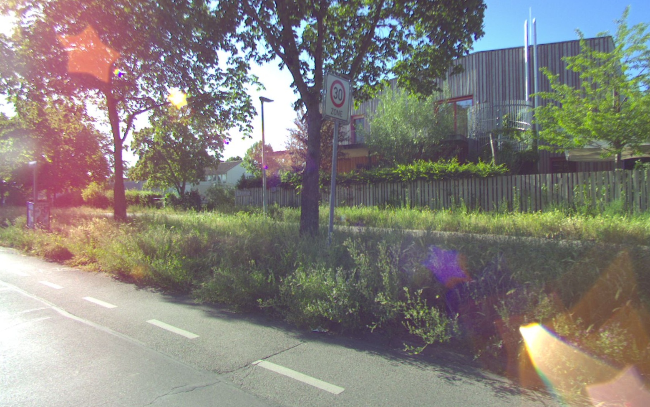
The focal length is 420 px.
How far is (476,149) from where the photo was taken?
781 inches

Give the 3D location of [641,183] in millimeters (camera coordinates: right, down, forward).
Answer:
(9426, -605, 12888)

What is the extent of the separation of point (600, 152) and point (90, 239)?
17016mm

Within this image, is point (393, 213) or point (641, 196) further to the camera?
point (393, 213)

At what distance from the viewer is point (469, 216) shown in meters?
14.1

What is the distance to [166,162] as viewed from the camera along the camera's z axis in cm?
2674

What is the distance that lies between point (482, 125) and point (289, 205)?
1082cm

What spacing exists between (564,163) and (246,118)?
15251mm

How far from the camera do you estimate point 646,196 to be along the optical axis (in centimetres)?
1281

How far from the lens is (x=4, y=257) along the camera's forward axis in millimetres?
10891

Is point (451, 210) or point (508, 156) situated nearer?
point (451, 210)

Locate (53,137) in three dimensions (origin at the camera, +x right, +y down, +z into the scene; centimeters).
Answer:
(-1346, -318, 1990)

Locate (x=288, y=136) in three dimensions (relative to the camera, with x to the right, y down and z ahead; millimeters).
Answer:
(-1830, -3204, 20434)

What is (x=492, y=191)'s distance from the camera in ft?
50.7

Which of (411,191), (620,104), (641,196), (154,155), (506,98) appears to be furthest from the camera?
(154,155)

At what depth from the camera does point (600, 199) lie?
44.3ft

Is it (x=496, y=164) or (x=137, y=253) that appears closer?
(x=137, y=253)

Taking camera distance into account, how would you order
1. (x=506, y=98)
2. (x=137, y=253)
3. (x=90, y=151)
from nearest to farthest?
(x=137, y=253) < (x=506, y=98) < (x=90, y=151)

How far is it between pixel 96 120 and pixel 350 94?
15165 mm

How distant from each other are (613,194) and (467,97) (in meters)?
10.6

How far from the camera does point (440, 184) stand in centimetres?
1674

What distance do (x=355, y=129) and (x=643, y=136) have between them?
11.2 metres

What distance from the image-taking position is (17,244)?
12.1 m
